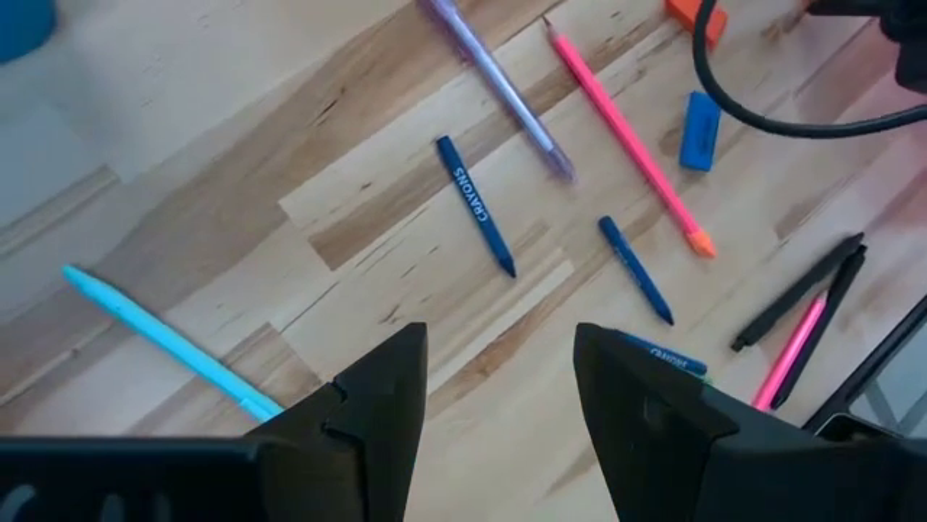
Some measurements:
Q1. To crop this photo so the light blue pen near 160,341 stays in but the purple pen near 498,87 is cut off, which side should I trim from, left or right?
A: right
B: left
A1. A: right

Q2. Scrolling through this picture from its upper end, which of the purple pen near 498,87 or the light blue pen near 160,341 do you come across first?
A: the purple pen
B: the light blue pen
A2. A: the purple pen

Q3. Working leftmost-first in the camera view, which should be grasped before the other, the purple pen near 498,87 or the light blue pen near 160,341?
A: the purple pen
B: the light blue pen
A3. B: the light blue pen

